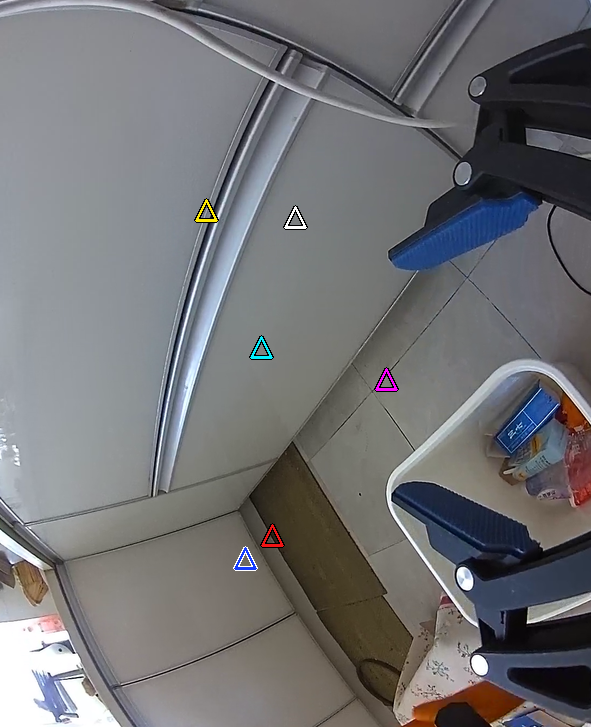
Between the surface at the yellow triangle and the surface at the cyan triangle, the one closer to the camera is the surface at the yellow triangle.
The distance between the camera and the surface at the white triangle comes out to 28.3 cm.
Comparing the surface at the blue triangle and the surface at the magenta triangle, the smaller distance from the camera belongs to the surface at the magenta triangle.
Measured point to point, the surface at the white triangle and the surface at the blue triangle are 101.0 cm apart.
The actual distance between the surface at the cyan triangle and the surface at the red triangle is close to 87.2 cm.
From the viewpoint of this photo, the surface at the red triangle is 104.1 cm away.
